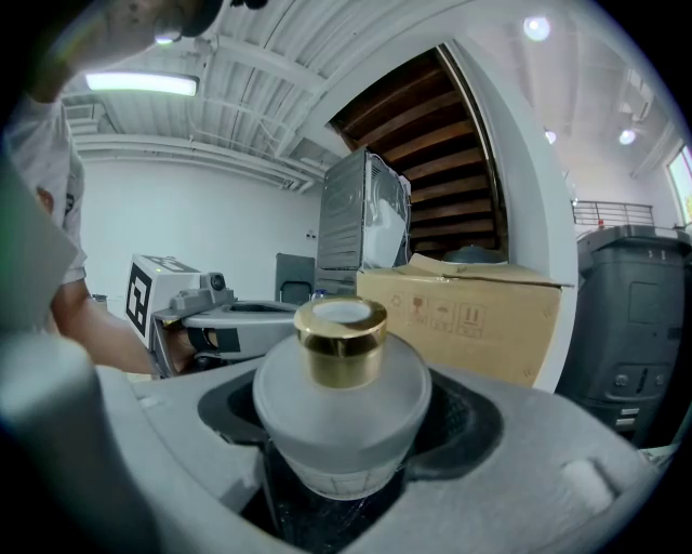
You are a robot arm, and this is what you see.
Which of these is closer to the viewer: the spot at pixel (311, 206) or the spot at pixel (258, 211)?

spot at pixel (258, 211)

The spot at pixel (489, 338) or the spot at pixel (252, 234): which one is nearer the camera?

spot at pixel (489, 338)

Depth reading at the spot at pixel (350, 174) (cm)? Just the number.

105

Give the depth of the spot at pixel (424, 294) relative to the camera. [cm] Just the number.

35

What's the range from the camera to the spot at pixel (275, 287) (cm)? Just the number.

233

